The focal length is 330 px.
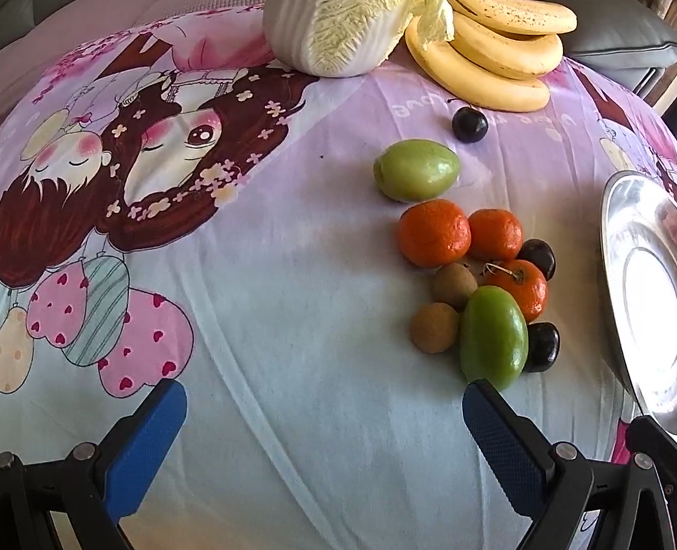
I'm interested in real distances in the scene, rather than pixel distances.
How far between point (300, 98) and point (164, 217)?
138 mm

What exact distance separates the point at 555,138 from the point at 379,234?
0.212 m

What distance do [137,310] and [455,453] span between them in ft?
0.635

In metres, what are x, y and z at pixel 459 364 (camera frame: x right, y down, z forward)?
(0.065, 0.047, 0.161)

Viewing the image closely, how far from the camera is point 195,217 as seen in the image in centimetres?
18.7

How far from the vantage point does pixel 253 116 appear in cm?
22.0

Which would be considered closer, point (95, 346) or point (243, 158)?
point (95, 346)

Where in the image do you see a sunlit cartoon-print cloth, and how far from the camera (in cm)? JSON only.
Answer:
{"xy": [219, 296], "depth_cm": 16.9}

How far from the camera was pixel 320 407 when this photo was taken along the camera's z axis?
5.93 inches

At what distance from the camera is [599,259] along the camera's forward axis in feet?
0.628

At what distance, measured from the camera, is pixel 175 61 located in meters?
0.248

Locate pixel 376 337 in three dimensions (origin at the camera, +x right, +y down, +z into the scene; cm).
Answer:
(2.0, 3.2, 16.5)

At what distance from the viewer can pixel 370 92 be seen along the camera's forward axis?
0.763ft

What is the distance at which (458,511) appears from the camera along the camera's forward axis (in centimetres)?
13.0

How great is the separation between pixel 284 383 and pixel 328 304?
4.7 centimetres

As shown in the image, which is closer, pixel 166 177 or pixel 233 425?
pixel 233 425

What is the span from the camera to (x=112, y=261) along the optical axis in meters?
0.175

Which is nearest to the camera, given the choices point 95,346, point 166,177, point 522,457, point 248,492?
point 522,457
